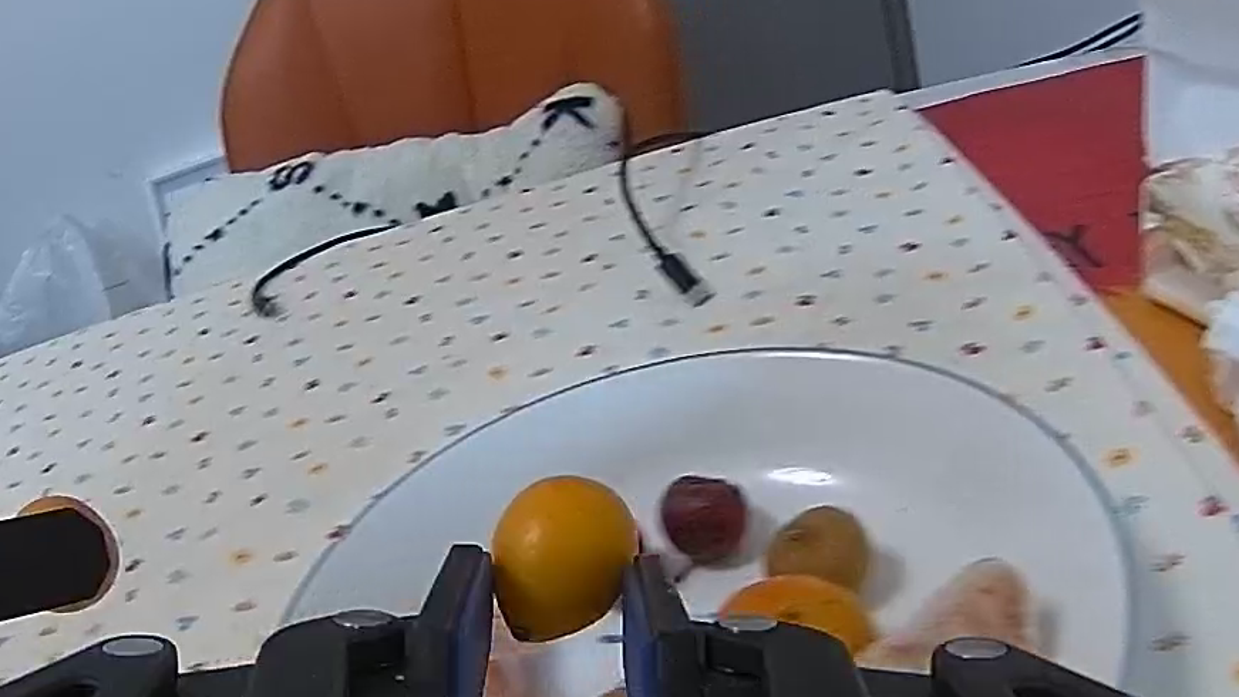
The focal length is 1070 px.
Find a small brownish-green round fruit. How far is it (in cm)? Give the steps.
Position in the image: (822, 539)
Edges: (775, 535), (870, 554)
Span in pixels = sqrt((870 - 775)**2 + (554 - 535)**2) = 97 px
Real span ~ 2.5 cm
Depth = focal length * real span / span in pixels = 1070 * 2.5 / 97 = 27.6 cm
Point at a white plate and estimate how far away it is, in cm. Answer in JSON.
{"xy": [949, 475], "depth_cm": 26.9}
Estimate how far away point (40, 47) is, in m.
1.688
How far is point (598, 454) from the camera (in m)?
0.321
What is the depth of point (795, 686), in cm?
8.6
